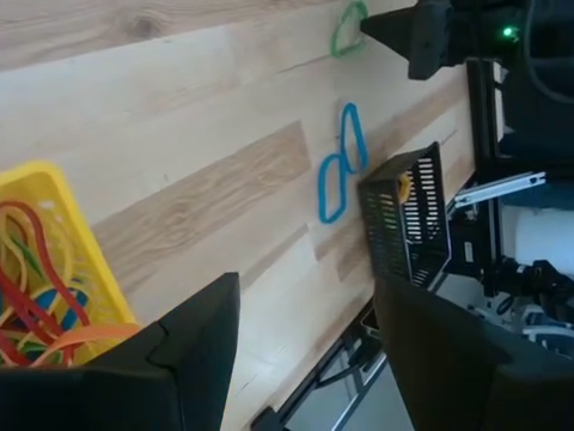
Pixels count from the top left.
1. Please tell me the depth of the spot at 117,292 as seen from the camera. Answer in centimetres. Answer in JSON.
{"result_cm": 17.5}
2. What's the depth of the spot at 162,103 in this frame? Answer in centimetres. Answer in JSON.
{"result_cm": 24.7}
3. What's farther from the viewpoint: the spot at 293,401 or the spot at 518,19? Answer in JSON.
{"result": "spot at 293,401"}
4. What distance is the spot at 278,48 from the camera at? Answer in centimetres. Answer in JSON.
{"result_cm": 32.2}
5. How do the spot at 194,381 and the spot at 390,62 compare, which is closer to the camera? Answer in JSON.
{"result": "spot at 194,381"}
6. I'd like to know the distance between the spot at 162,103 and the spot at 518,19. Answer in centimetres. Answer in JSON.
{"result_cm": 28.4}
